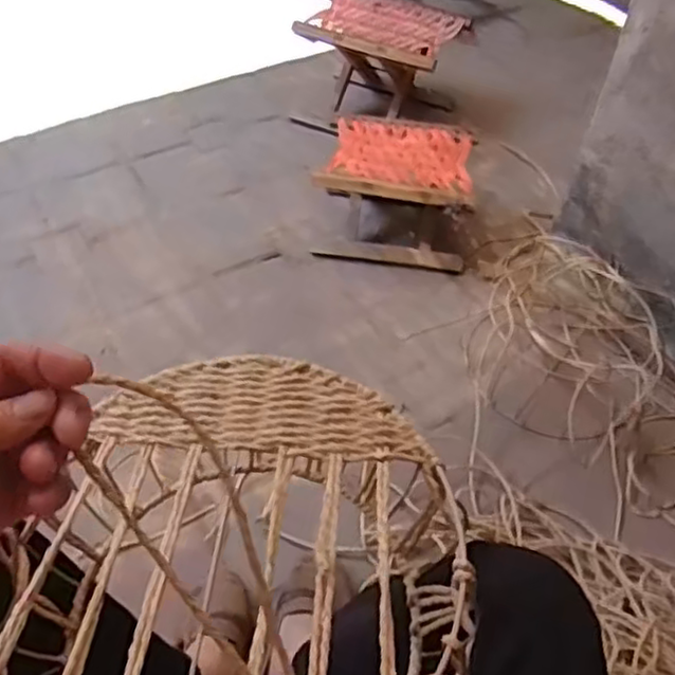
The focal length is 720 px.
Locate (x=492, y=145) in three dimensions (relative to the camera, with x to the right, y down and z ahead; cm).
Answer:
(36.5, -45.3, 167.9)

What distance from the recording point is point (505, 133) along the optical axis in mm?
1767

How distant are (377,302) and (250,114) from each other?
0.645m

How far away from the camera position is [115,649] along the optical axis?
86.3 centimetres

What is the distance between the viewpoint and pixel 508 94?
178.4cm

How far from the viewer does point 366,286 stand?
4.349 ft

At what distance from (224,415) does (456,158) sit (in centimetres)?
95.1

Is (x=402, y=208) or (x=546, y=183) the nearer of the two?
(x=402, y=208)

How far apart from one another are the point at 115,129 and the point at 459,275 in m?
0.827

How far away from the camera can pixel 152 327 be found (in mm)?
1209

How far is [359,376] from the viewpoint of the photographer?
1178 millimetres

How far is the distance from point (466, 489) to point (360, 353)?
0.964 feet

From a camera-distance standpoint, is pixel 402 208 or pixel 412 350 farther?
pixel 402 208

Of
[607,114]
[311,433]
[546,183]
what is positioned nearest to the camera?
[311,433]

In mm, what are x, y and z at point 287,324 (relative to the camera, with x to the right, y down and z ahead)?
(-87, -24, 1243)

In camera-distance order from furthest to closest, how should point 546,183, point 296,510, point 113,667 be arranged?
1. point 546,183
2. point 296,510
3. point 113,667

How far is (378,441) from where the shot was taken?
481 millimetres

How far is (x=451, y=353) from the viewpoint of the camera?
121.9cm

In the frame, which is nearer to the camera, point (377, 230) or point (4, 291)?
point (4, 291)

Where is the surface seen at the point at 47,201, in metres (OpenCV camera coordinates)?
(-0.575, -0.269, 1.407)

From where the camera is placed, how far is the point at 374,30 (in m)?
1.558

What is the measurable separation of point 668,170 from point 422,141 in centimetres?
43.1

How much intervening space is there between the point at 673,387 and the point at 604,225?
30.6 cm
